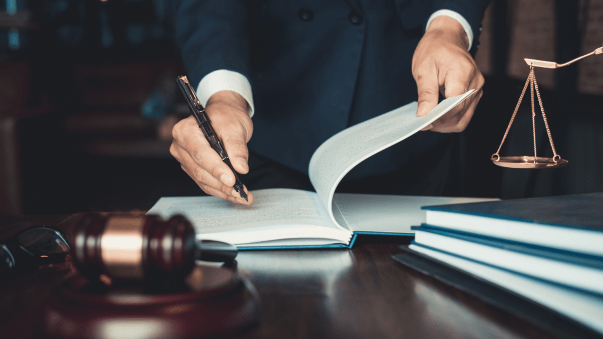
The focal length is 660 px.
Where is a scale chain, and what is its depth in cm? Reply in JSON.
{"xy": [533, 110], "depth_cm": 71.7}
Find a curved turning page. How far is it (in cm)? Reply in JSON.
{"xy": [367, 146], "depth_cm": 63.5}
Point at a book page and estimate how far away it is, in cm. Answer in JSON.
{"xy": [248, 215], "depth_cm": 67.8}
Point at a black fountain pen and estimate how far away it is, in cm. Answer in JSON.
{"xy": [207, 128], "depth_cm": 73.5}
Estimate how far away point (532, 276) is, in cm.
48.5
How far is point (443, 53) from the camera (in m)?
0.77
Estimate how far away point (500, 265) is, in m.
0.51
